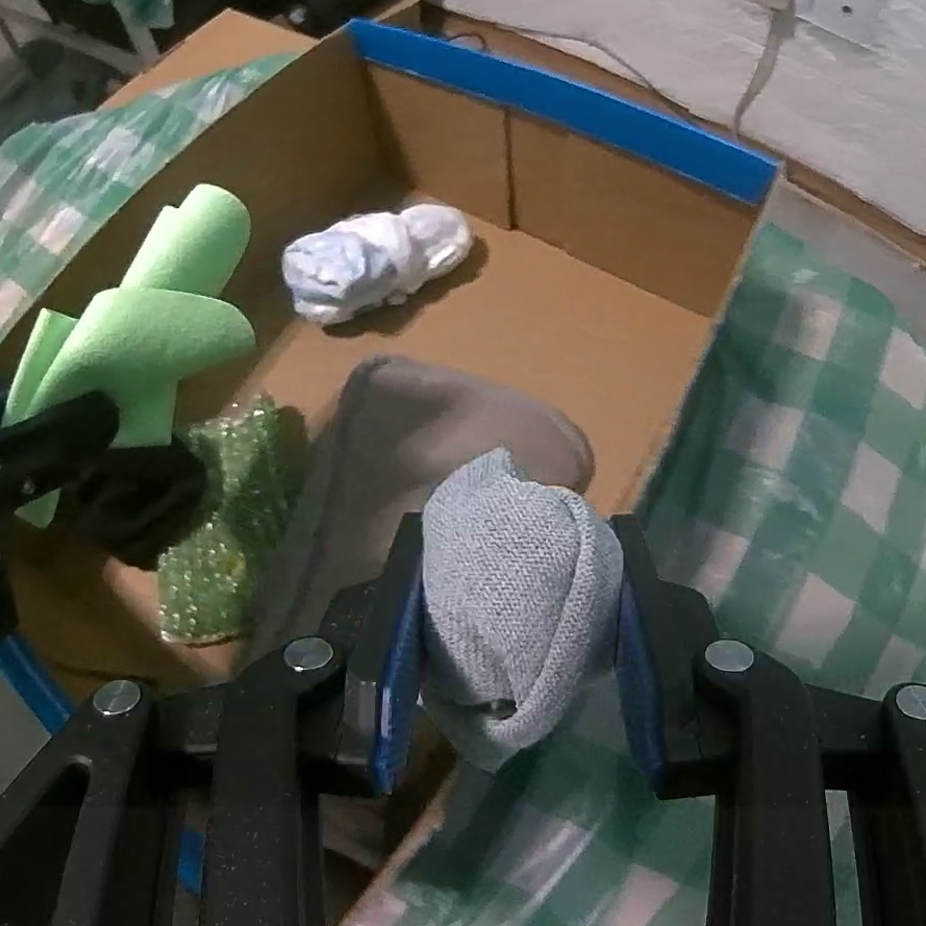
What would you say the width of the grey knitted sock is? About 30 mm
Which of these two is further from the camera: the grey knitted sock, the green-and-white checked cloth @ (860, 509)? The green-and-white checked cloth
